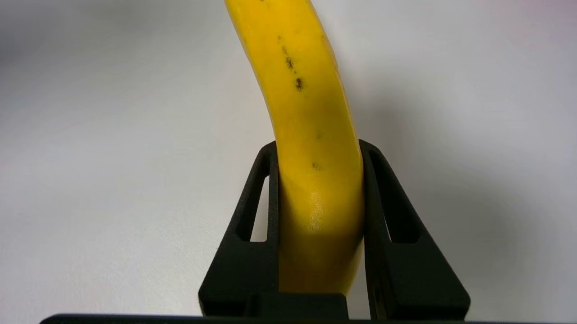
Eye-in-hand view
The difference in camera distance, point (408, 104) minus point (158, 140), is 3.5 cm.
The difference in camera distance, point (110, 71) minus the banana at (311, 135), is 8.0 cm.
The difference in camera distance, point (427, 29) minus point (182, 163), is 6.1 cm.
The difference in camera distance, point (148, 55) minus point (130, 218), is 2.9 cm.
